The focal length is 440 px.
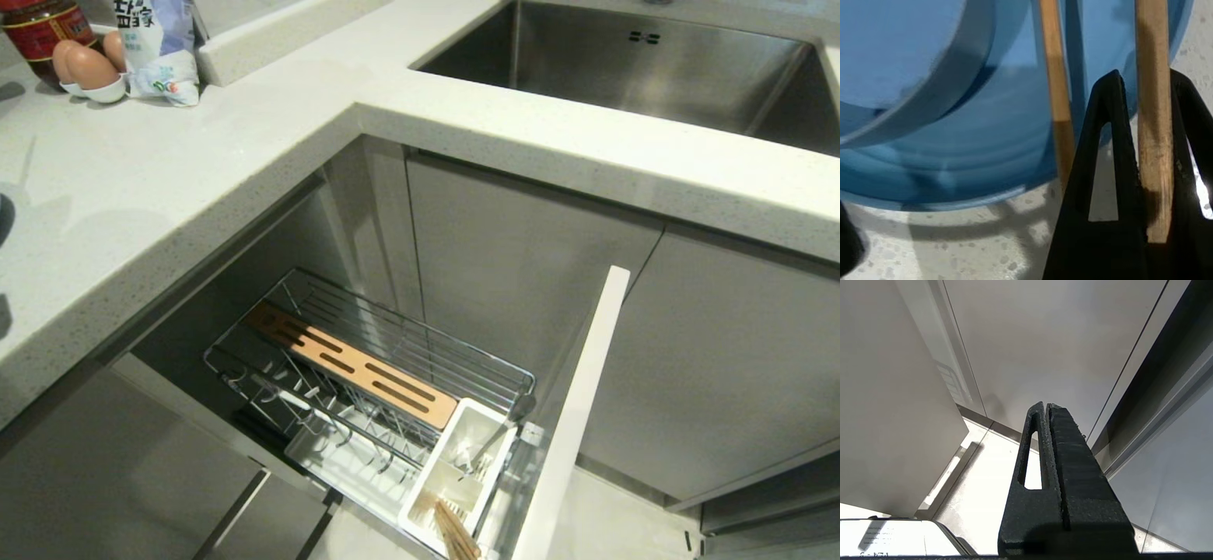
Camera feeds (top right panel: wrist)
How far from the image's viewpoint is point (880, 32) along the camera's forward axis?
216mm

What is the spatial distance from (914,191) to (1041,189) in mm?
52

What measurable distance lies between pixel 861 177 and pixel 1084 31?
11.1 cm

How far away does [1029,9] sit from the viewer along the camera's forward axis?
8.07 inches

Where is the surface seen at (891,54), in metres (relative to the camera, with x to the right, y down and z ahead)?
(-0.061, -0.040, 0.214)

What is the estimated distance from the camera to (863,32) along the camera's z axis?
8.57 inches

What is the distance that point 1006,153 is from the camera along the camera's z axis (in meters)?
0.193

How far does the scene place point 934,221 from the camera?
21.5 centimetres

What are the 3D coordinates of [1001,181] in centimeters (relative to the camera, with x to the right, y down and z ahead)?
(-0.9, 1.6, 18.4)

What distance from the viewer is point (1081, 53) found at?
0.197 meters

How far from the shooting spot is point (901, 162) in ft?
0.661

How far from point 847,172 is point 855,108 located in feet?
0.122

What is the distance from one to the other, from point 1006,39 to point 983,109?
0.034 metres

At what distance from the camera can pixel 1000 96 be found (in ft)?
0.672

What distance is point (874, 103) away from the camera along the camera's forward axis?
0.214 m

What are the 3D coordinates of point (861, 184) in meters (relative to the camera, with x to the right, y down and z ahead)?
(-0.063, 0.017, 0.188)
